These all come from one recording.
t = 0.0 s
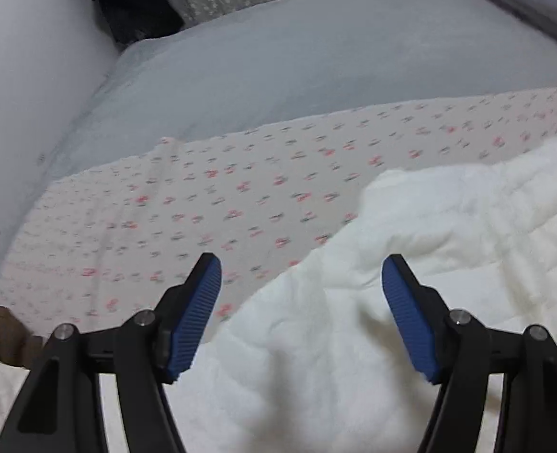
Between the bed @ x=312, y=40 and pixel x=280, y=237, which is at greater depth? The bed @ x=312, y=40
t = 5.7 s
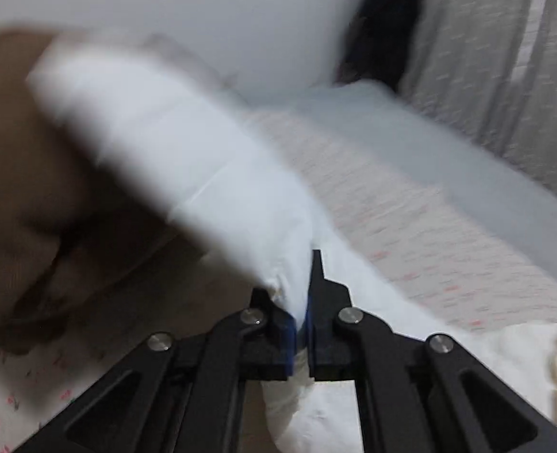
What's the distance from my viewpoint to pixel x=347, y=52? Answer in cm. 161.4 centimeters
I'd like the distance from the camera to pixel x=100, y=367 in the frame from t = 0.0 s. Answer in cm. 7.1 centimeters
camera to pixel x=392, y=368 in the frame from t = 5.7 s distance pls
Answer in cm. 6.3 centimeters
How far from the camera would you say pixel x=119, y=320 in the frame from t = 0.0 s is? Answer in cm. 31.8 centimeters
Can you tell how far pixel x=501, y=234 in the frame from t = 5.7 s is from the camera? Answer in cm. 51.9 centimeters
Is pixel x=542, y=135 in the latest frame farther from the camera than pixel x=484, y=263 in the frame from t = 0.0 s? Yes
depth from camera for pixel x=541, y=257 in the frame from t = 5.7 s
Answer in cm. 48.2 centimeters
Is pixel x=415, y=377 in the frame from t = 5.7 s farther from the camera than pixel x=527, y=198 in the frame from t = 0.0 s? No
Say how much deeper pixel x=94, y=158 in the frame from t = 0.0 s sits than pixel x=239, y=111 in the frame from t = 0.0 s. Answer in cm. 9.3 centimeters
